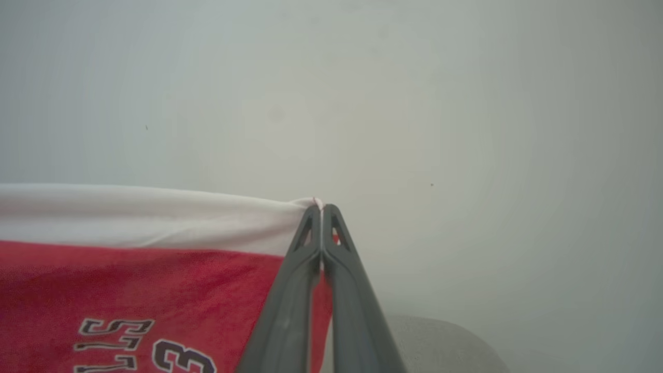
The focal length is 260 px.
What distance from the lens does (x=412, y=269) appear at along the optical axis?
0.533 m

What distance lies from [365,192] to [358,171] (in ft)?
0.146

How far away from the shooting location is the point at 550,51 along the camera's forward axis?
0.423 meters

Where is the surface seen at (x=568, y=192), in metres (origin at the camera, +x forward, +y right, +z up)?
(0.475, 0.455, 0.025)

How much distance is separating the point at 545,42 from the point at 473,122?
175 millimetres

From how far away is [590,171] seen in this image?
1.519ft

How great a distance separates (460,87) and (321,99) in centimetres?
25.1

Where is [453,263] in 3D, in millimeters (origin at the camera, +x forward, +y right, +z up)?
(523, 252, -121)

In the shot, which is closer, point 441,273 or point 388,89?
point 388,89

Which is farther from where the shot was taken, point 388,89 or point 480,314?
point 480,314

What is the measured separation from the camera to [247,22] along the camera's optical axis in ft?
1.475

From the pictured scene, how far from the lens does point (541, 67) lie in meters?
0.432

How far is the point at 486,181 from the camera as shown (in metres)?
0.481

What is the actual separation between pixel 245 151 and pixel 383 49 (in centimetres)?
31.6

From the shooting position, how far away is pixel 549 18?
0.410 m

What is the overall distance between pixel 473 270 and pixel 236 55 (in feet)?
2.062

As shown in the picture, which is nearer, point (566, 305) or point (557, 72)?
point (557, 72)

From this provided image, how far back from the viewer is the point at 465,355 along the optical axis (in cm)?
39.5

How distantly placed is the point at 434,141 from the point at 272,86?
318 millimetres

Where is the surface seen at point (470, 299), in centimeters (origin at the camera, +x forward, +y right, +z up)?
(53.9, 29.6, -20.2)

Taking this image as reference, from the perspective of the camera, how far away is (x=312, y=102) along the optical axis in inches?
18.53
